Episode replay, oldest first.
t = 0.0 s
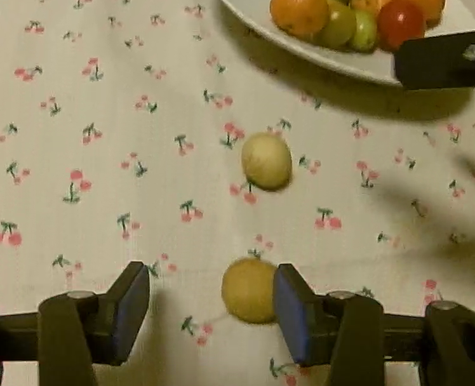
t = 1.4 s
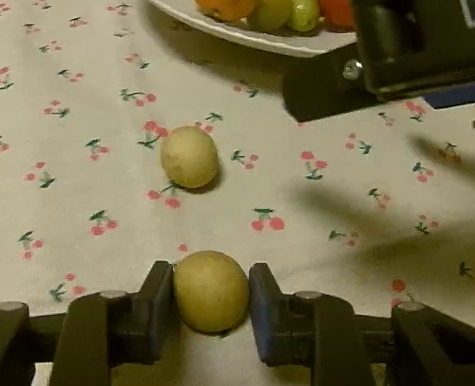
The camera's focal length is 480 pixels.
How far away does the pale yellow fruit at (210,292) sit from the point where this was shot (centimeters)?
14.1 cm

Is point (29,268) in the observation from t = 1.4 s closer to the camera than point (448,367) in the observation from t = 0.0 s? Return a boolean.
False

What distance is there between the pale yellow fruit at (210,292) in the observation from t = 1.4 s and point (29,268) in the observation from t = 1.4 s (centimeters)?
7.1 cm

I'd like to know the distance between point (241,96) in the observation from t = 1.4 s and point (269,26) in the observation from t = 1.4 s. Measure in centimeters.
5.7 cm

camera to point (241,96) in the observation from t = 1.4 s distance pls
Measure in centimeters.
24.0 cm

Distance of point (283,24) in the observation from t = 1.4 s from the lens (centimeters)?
26.8 cm

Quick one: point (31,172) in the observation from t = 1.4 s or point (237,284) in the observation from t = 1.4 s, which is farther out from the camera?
Point (31,172) in the observation from t = 1.4 s

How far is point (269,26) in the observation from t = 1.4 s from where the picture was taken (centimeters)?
26.6 cm

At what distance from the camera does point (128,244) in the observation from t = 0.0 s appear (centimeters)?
19.8 cm

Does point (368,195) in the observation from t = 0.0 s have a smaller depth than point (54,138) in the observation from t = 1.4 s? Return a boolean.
False

